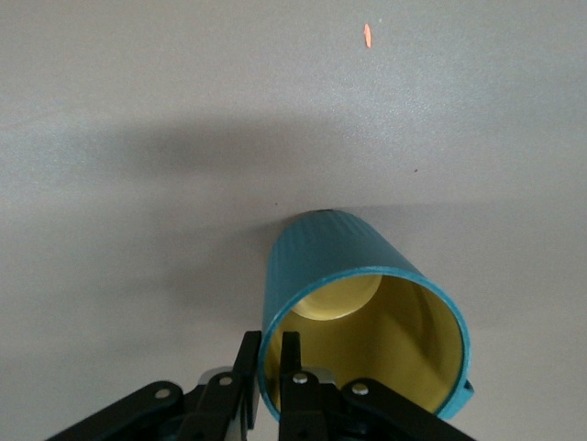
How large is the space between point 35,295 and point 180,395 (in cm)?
17.6

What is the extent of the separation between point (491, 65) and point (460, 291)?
0.435 feet

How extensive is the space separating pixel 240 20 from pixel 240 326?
0.593ft

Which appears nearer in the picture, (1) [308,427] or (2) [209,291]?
(1) [308,427]

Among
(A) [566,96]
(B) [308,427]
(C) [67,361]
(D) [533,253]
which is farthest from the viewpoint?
(C) [67,361]

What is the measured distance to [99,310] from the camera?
230 millimetres

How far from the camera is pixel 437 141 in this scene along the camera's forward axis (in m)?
0.20

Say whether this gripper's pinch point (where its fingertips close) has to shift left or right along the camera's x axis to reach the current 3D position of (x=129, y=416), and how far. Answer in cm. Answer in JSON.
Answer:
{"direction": "left", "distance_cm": 3.6}

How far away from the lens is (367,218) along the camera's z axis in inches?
8.39

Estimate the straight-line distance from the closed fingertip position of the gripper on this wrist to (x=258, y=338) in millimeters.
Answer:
15

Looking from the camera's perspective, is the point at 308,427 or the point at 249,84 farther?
the point at 249,84

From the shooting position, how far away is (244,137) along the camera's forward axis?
203mm

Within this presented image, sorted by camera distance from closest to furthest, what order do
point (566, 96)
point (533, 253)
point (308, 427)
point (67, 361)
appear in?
1. point (308, 427)
2. point (566, 96)
3. point (533, 253)
4. point (67, 361)

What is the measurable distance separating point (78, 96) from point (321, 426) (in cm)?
21.0

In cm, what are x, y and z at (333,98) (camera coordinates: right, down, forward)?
(2.1, -6.9, 19.8)

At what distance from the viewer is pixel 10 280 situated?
0.743 feet

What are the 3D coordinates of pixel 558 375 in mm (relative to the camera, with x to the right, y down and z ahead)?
(175, 102, 234)

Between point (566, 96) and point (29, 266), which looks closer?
point (566, 96)

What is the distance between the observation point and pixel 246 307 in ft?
0.75

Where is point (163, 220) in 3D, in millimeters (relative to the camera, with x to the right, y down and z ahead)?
(-80, -1, 215)

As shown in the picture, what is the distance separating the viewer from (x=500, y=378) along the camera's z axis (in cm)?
23.5

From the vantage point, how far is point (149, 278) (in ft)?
0.73

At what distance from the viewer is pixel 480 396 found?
0.792 feet

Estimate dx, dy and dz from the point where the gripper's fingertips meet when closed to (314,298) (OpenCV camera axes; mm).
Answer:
(22, -12, 59)

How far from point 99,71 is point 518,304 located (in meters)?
0.29

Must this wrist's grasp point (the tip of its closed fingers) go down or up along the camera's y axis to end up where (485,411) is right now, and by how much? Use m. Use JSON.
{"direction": "down", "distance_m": 0.070}

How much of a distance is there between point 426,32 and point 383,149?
0.212ft
